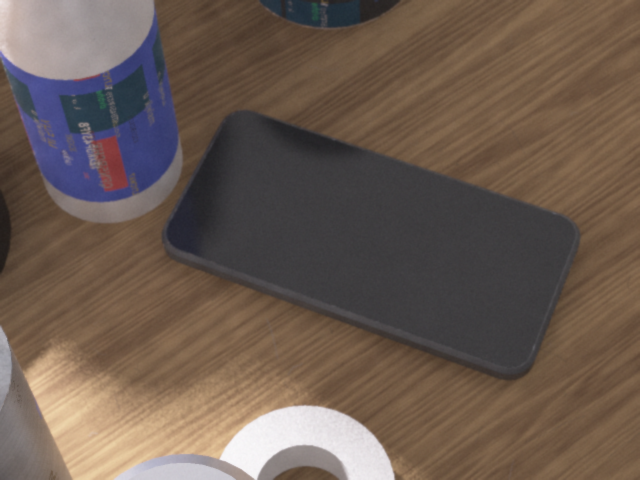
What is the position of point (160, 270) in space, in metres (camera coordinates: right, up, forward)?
(-0.059, -0.011, 0.546)

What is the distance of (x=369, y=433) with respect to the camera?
490 millimetres

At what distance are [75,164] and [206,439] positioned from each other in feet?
0.354

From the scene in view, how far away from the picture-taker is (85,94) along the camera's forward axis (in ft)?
1.596

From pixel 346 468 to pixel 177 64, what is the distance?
19.5cm

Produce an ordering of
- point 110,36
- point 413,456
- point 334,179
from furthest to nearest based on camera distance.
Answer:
point 334,179, point 413,456, point 110,36

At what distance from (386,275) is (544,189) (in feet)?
0.244

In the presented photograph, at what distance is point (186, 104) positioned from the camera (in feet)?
1.916

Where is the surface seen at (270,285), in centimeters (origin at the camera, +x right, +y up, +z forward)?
(-1.8, -1.6, 53.3)

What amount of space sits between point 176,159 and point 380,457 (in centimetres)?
14.5

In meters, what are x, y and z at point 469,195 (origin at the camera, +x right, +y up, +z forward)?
(0.056, 0.017, 0.549)

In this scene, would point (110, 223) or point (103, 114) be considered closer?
point (103, 114)

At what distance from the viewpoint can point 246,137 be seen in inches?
22.25

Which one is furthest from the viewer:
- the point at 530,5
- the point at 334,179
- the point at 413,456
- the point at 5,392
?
the point at 530,5

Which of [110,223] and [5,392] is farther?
[110,223]

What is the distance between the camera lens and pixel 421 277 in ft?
1.745

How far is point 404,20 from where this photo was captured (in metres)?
0.603

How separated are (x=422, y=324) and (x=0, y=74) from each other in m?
0.205

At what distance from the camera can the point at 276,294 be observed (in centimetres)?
53.4

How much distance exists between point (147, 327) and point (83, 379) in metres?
0.030

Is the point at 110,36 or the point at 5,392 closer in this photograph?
the point at 5,392

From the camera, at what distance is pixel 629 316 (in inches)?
20.91

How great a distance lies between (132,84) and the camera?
494mm
